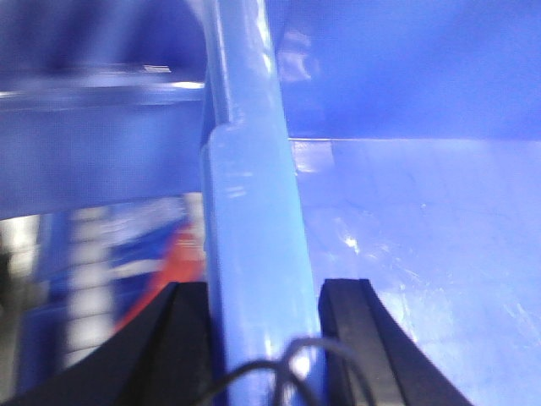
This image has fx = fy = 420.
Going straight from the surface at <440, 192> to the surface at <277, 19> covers 0.203 meters.
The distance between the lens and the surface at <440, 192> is 0.338 meters.
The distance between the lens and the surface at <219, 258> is 0.092 meters.
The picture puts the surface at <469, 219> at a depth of 0.331 meters.
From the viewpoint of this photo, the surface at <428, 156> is 0.350 meters away.
